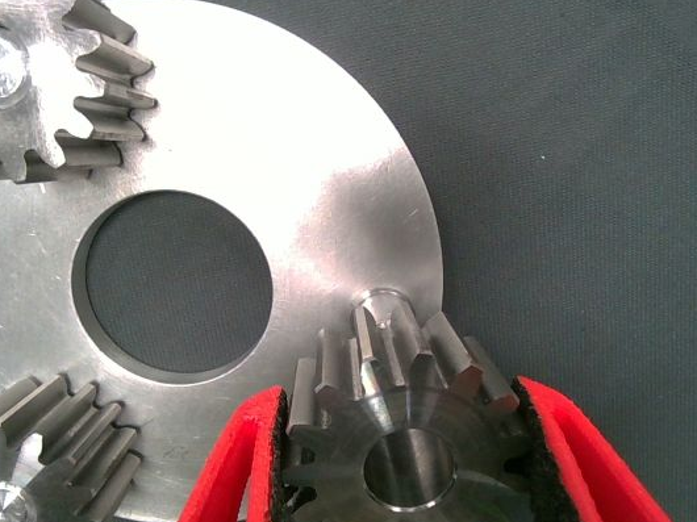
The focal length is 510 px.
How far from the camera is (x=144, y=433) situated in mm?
139

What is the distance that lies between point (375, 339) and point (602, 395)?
0.090 meters

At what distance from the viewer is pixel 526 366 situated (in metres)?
0.145

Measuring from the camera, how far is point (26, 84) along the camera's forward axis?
0.095 meters

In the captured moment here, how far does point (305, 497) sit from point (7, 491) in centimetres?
7.4

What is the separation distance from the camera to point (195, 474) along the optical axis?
0.142 meters

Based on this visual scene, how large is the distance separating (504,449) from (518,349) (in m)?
0.065

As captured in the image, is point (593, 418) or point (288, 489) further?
point (593, 418)

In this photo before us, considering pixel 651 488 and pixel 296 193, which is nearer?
pixel 296 193

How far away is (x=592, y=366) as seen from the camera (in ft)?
0.478

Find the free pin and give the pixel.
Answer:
(383, 310)

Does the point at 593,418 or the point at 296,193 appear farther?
the point at 593,418

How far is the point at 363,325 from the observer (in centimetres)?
10.3

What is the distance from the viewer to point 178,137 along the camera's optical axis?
12.4cm

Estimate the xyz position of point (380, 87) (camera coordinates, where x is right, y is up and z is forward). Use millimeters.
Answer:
(8, 43, 128)

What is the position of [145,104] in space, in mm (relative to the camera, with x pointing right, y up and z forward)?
(-47, 36, 119)

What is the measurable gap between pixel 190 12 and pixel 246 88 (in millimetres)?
21

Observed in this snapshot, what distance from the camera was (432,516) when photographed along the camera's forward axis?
8.6cm
